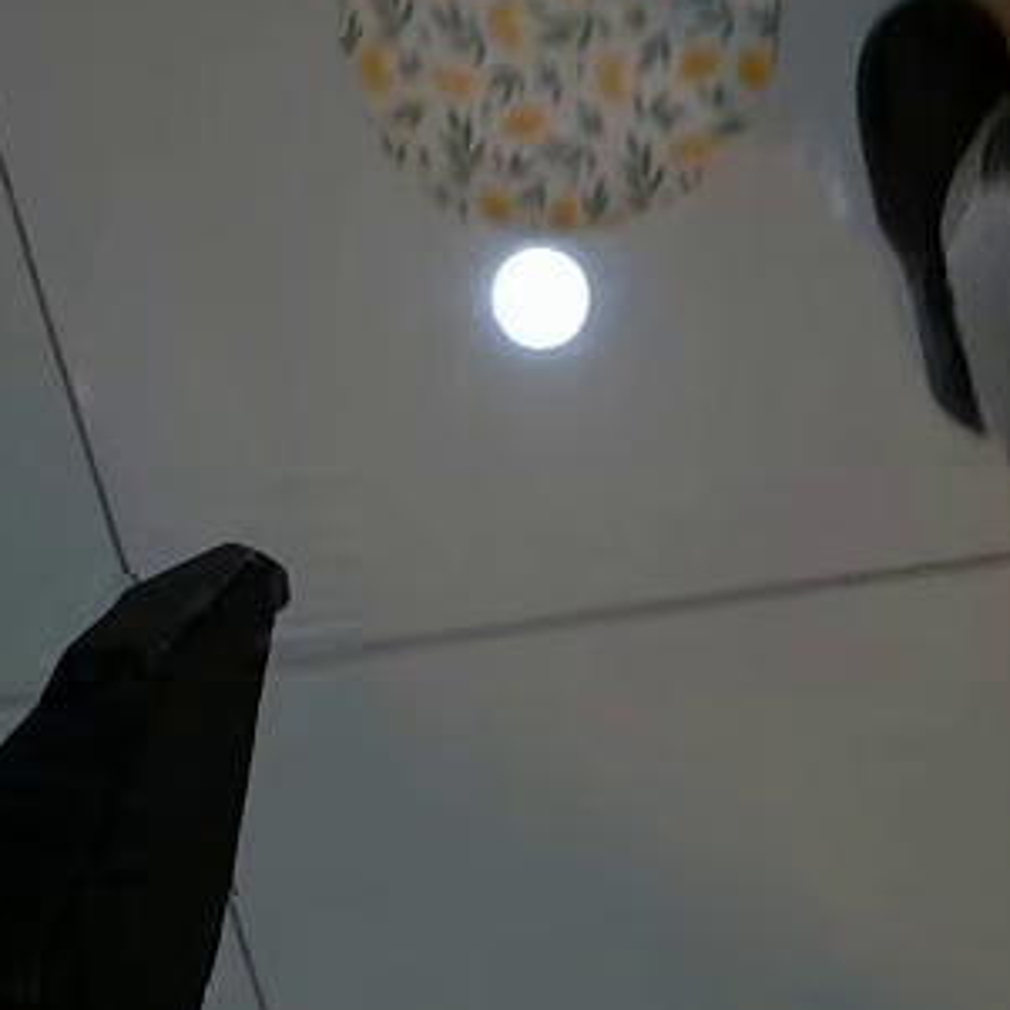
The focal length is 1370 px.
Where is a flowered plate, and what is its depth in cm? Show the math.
Location: (558, 5)
Opposite edges: (347, 3), (780, 3)
Apparent size = 780 − 347 = 433 px
Real size ≈ 19.5 cm
Depth = focal length × real size ÷ apparent size = 1370 × 19.5 ÷ 433 = 61.7 cm
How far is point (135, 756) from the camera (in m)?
0.077
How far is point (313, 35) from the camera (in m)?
0.625
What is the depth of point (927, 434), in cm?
65.6
